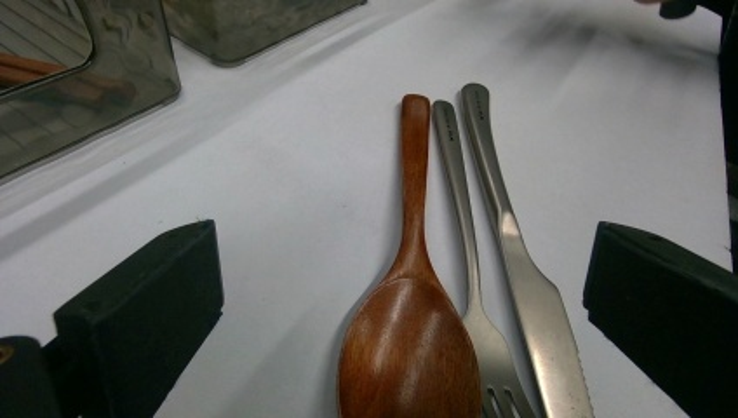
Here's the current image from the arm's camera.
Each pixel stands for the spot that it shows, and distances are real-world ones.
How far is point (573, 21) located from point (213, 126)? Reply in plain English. The direct distance between point (573, 21) and point (213, 126) works out to 13.2 in.
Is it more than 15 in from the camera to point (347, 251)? No
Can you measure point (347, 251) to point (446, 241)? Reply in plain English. Measured point to point, point (347, 251) and point (446, 241) are 1.7 in apart.
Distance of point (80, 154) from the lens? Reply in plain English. In this image, the depth of point (80, 154) is roughly 6.1 in.
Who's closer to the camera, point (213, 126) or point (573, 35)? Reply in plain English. Of point (213, 126) and point (573, 35), nearest the camera position is point (213, 126).
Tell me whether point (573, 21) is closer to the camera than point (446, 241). No
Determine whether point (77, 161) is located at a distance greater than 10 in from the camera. No
